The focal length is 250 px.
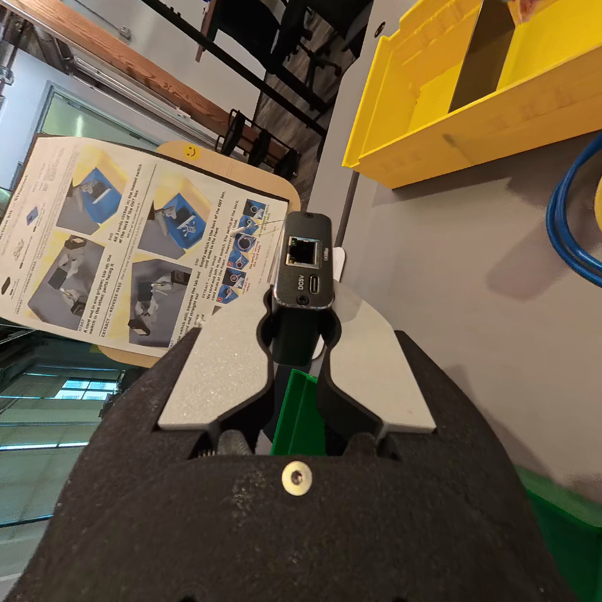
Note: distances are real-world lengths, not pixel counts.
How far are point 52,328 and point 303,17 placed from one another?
2981mm

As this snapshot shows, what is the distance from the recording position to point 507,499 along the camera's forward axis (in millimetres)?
50

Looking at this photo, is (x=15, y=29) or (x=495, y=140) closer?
(x=495, y=140)

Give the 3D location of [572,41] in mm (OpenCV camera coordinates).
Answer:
(287, -274, 268)

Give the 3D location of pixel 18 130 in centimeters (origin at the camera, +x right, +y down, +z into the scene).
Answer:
(-303.5, -183.0, 271.2)

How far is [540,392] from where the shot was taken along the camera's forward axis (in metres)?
0.221

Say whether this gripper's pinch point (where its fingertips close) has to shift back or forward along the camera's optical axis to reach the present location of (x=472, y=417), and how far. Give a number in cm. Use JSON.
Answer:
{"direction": "back", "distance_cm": 7.9}

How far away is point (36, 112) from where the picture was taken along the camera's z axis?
9.141 ft

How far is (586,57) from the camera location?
0.175 metres

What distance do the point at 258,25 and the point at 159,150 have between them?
2830 mm

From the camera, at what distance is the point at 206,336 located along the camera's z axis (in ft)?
0.292

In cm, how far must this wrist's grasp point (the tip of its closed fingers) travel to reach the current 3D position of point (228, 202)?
31.1

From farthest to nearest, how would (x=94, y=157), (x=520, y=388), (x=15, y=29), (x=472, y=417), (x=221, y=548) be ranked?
(x=15, y=29), (x=94, y=157), (x=520, y=388), (x=472, y=417), (x=221, y=548)

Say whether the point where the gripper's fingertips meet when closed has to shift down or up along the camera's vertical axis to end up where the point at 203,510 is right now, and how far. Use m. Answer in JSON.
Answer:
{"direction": "down", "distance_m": 0.046}

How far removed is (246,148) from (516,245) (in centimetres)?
290.8

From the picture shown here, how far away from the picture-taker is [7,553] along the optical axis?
2096mm

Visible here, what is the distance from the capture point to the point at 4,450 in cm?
367.4

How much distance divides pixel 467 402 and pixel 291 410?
1.037 feet

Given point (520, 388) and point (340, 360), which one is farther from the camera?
point (520, 388)

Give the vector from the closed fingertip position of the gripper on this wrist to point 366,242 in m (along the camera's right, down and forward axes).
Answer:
(0.118, -0.096, 0.304)

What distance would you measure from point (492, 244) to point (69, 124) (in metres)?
4.689

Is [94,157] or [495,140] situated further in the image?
[94,157]

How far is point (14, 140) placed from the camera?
269.6 cm

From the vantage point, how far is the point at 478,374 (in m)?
0.261

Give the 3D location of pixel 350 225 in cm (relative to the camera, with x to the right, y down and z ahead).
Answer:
(9.8, -15.0, 50.0)

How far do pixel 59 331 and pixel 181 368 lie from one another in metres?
0.400

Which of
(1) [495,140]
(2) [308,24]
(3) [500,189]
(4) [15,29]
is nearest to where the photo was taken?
(1) [495,140]
